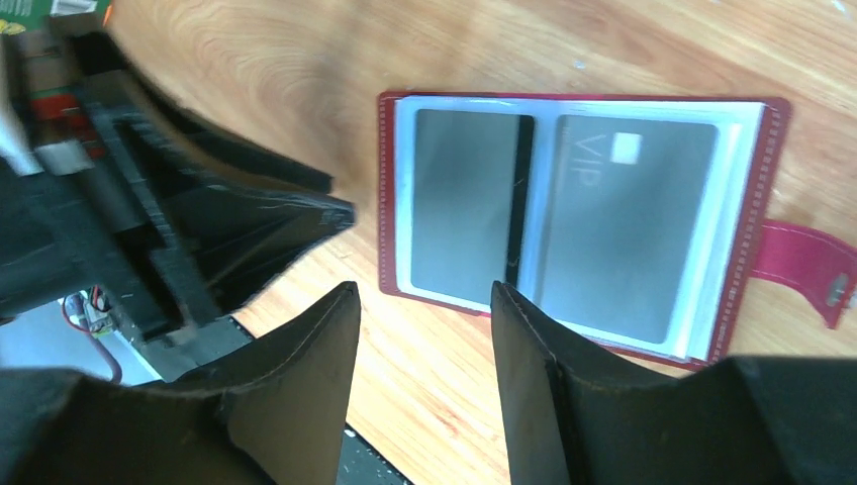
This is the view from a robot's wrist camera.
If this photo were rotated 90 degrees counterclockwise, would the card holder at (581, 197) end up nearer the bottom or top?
top
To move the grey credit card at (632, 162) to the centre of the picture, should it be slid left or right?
left
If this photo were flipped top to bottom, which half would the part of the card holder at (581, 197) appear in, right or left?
right
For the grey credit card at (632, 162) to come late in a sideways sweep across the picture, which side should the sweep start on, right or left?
left
